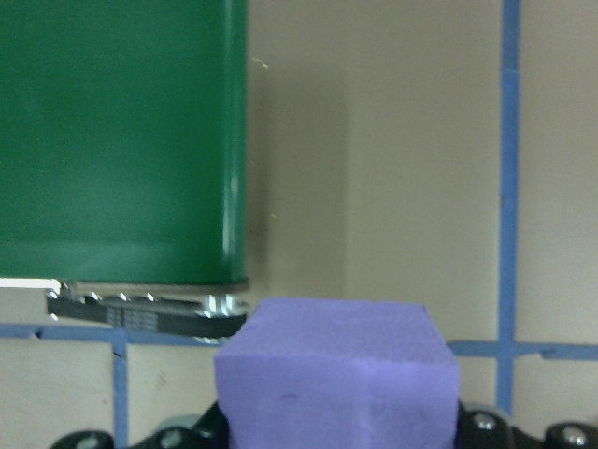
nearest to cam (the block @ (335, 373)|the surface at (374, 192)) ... block @ (335, 373)
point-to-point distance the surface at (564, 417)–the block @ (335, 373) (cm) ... 23.4
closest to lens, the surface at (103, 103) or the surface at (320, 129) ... surface at (103, 103)
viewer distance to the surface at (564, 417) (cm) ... 27.4
